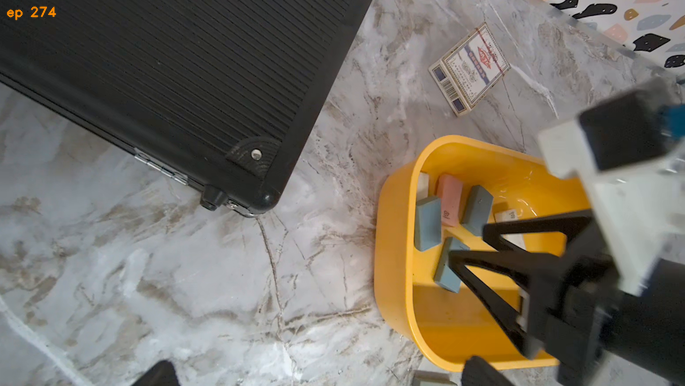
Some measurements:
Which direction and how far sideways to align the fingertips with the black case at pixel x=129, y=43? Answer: 10.2 centimeters to the left
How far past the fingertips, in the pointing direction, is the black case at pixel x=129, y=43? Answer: 11.8 centimeters
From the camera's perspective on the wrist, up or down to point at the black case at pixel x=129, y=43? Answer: Up
